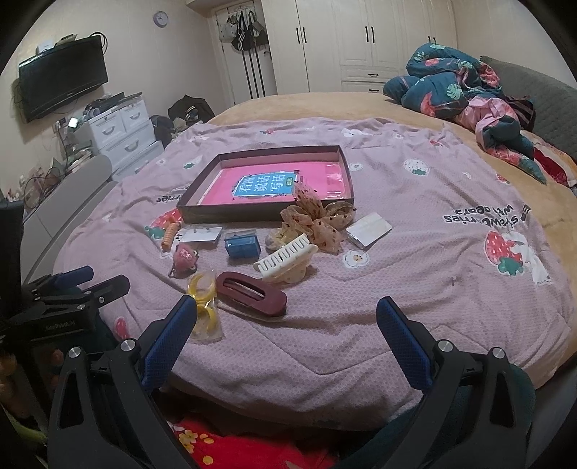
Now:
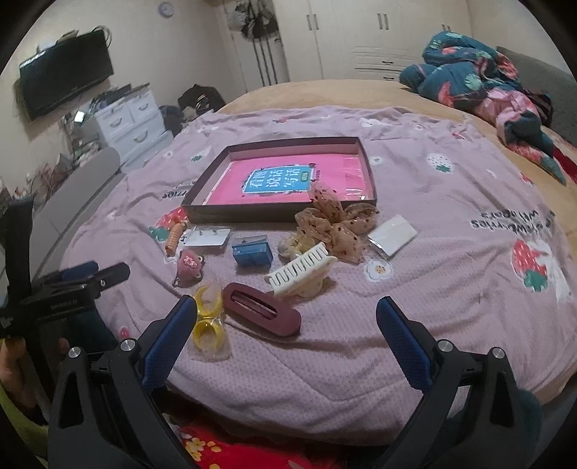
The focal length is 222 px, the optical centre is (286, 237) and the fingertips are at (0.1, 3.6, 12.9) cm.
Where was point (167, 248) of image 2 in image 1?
[163, 244]
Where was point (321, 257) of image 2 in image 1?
[303, 246]
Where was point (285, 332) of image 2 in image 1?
[273, 311]
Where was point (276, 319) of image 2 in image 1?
[264, 300]
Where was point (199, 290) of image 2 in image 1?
[194, 279]
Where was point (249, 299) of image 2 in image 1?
[240, 285]
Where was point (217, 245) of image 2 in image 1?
[211, 240]
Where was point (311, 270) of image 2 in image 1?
[295, 256]
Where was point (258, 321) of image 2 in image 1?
[248, 303]
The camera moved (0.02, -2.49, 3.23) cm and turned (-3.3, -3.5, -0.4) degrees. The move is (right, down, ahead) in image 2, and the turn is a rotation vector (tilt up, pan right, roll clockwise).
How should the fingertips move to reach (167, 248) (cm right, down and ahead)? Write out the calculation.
Match in image 1: (163, 244)
Lens distortion: large, but it mostly cancels out here
Corrected for the turn = (163, 244) rotated by (3.3, 3.5, 0.4) degrees = (180, 230)
Shift in y = 230 - 248 = -18 px
Pixels from centre = 230 - 237 = -7 px
Depth = (focal length × move down - pixels from centre × move ahead) / shift = (222 × (-2.49) - (-7) × 3.23) / (-18) = (-552.78 - (-22.61)) / (-18) = -530.17 / (-18) = 29.5 cm
Right of the camera ≈ -17.6 cm
Down from the camera ≈ 1.6 cm
From the fingertips = (right, down, depth) - fingertips = (-17.6, 1.6, 29.5) - (0.1, 3.6, 12.9) = (-17.7, -2.0, 16.6) cm
Between the fingers? no
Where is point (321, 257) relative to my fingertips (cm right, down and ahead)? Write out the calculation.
Match in image 1: (303, 246)
Lens distortion: small
Corrected for the turn = (303, 246) rotated by (3.3, 3.5, 0.4) degrees = (317, 233)
Shift in y = 233 - 257 = -24 px
Pixels from centre = 233 - 237 = -4 px
Depth = (focal length × move down - pixels from centre × move ahead) / shift = (222 × (-2.49) - (-4) × 3.23) / (-24) = (-552.78 - (-12.92)) / (-24) = -539.86 / (-24) = 22.5 cm
Right of the camera = (x - centre x) × depth / focal length = (321 - 286) × 22.5 / 222 = 3.5 cm
Down from the camera = (y - centre y) × depth / focal length = (257 - 237) × 22.5 / 222 = 2.0 cm
From the fingertips = (right, down, depth) - fingertips = (3.5, 2.0, 22.5) - (0.1, 3.6, 12.9) = (3.4, -1.6, 9.6) cm
Between the fingers? no
